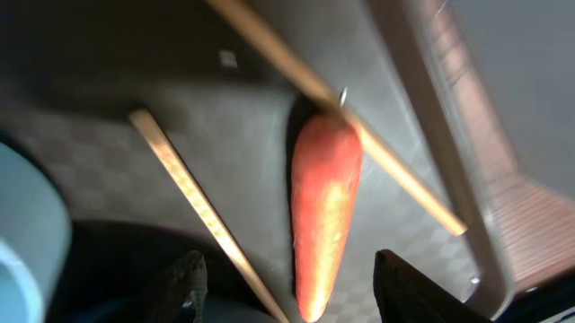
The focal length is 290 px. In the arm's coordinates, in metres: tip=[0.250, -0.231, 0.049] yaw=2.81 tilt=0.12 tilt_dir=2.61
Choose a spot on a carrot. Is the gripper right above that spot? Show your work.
Carrot: pixel (326, 166)
Where the gripper would land: (274, 175)
Error right in the image ≈ 0.021 m
Error up in the image ≈ 0.016 m
Image right, in the arm's axes = (cos(yaw), sin(yaw)) = (cos(2.81), sin(2.81)) = (-0.946, 0.326)
Image up, in the arm's axes = (-sin(yaw), cos(yaw)) = (-0.326, -0.946)
Move = error right × image right + error up × image up = 0.021 × (-0.946, 0.326) + 0.016 × (-0.326, -0.946) = (-0.025, -0.008) m
New position = tip + move = (0.250, -0.231) + (-0.025, -0.008) = (0.225, -0.239) m
Length of the move = √((-0.025)² + (-0.008)²) = 0.026 m
Lined up (within 0.02 m)? 0.026 ≥ 0.02, so no
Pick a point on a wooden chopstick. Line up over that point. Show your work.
Wooden chopstick: pixel (243, 17)
Where the gripper would land: (274, 175)
Error right in the image ≈ -0.011 m
Error up in the image ≈ 0.071 m
Image right, in the arm's axes = (cos(yaw), sin(yaw)) = (cos(2.81), sin(2.81)) = (-0.946, 0.326)
Image up, in the arm's axes = (-sin(yaw), cos(yaw)) = (-0.326, -0.946)
Move = error right × image right + error up × image up = -0.011 × (-0.946, 0.326) + 0.071 × (-0.326, -0.946) = (-0.013, -0.071) m
New position = tip + move = (0.250, -0.231) + (-0.013, -0.071) = (0.237, -0.302) m
Length of the move = √((-0.013)² + (-0.071)²) = 0.072 m
Lined up before moving (within 0.02 m)? 0.072 ≥ 0.02, so no
